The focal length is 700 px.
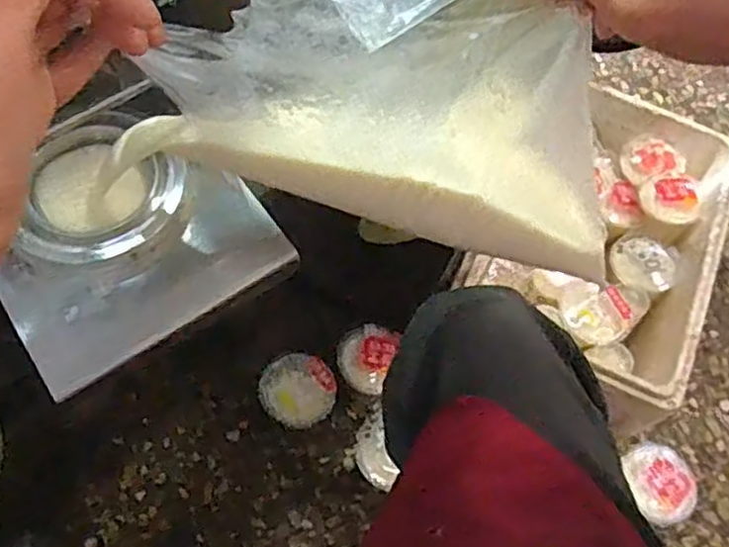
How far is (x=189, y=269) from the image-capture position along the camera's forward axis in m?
0.470

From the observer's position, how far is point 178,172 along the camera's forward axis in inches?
18.66

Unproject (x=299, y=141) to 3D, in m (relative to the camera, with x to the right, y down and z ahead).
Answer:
(-0.038, -0.076, 0.398)

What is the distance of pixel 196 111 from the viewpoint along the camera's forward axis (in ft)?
1.265

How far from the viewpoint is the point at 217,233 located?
1.579ft

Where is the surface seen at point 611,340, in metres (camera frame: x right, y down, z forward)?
(0.314, 0.084, 0.925)

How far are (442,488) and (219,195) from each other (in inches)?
10.40

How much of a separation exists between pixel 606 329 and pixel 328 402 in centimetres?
37.1

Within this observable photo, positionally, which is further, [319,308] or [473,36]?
[319,308]

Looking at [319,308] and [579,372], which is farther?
[319,308]

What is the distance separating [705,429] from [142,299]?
0.880m

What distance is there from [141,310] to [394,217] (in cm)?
17.5

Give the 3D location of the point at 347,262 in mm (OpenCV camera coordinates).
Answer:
(-28, -18, 1084)

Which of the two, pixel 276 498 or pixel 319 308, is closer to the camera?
pixel 276 498

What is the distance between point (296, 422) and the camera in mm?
847

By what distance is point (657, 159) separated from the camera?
1065mm

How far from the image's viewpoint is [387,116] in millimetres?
378

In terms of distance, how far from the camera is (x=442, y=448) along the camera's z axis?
0.520 metres

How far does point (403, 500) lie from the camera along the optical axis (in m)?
0.523

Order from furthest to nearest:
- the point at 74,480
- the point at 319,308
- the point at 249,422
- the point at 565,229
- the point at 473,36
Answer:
the point at 319,308, the point at 249,422, the point at 74,480, the point at 565,229, the point at 473,36

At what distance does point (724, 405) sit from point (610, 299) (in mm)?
283

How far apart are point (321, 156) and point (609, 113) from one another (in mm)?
776

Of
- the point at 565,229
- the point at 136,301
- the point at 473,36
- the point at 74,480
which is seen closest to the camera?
the point at 473,36
